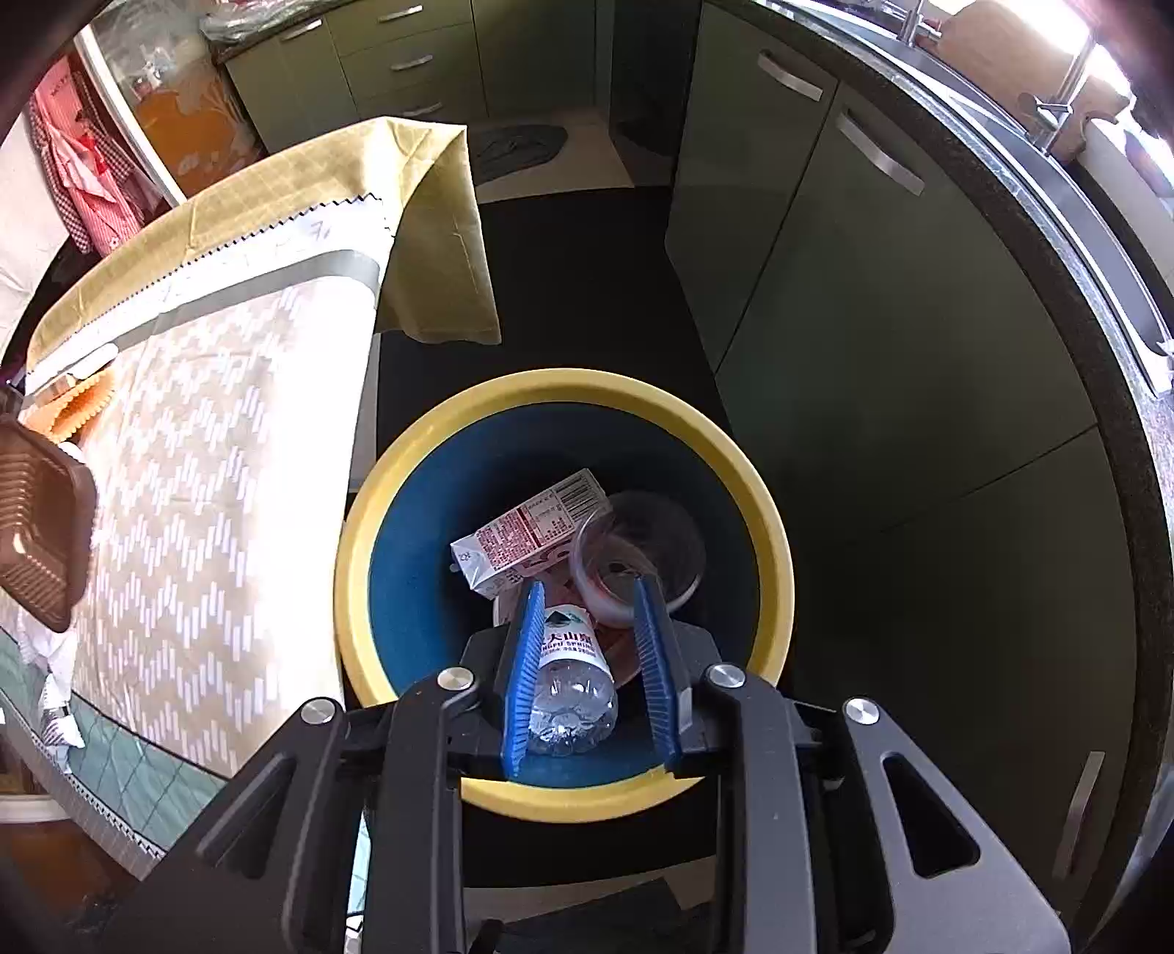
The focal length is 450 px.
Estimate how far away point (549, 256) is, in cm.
106.6
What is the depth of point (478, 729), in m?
0.07
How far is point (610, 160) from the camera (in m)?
1.24
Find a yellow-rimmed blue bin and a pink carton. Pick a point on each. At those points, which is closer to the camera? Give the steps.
Yellow-rimmed blue bin: at (367, 558), depth ~ 21.5 cm
Pink carton: at (533, 533), depth ~ 30.2 cm
Depths: 21.5 < 30.2
Closer: yellow-rimmed blue bin
